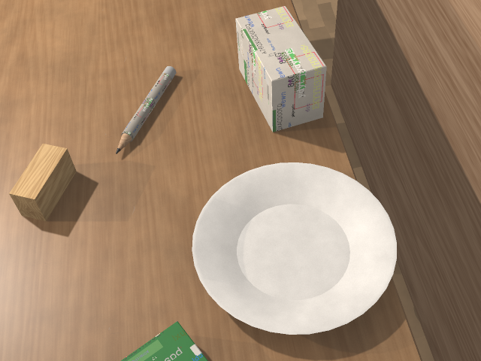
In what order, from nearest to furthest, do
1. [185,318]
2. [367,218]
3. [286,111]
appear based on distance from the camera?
[185,318], [367,218], [286,111]

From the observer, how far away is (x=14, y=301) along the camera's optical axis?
563mm

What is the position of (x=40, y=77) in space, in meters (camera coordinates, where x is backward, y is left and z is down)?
(-0.762, 0.252, -0.130)

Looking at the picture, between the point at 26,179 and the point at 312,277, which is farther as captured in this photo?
the point at 26,179

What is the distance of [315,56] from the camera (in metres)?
0.641

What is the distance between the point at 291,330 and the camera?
0.508 m

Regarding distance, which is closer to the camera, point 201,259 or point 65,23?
point 201,259

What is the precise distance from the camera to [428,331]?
1.329 meters

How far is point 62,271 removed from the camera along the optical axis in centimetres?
58.1

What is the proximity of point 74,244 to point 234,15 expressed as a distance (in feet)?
1.292

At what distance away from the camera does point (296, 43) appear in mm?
657

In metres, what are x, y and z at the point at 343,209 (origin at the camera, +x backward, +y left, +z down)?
(-0.597, -0.102, 0.028)

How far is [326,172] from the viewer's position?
2.015 ft

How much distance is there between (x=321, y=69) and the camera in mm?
632

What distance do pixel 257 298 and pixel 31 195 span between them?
0.243 meters

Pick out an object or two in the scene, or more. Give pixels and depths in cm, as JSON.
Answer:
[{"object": "block", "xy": [43, 182], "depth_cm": 60.4}, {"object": "box", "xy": [281, 68], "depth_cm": 63.3}]

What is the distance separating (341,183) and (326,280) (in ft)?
0.342

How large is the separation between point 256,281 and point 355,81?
1139mm
